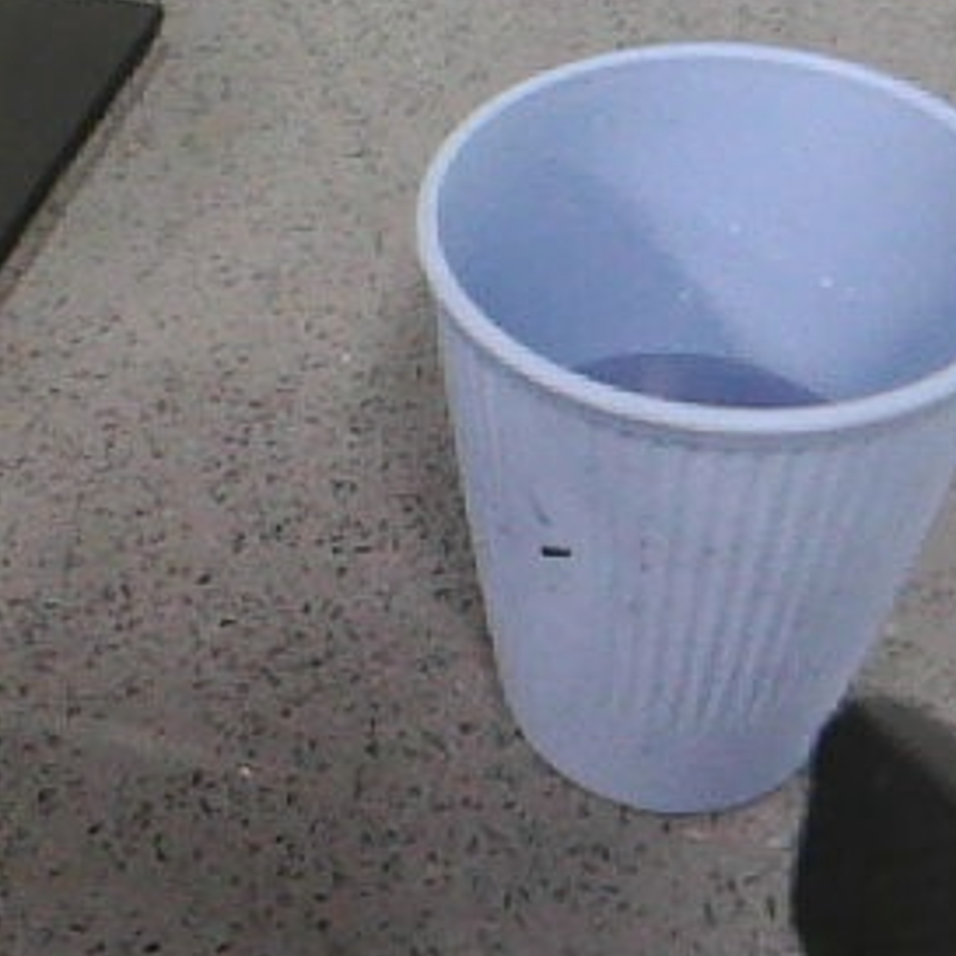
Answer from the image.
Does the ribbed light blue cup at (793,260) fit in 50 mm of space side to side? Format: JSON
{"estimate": false}
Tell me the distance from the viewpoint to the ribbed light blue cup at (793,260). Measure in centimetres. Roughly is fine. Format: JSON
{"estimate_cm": 27}
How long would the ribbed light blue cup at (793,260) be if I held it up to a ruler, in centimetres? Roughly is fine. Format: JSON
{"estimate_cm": 11}
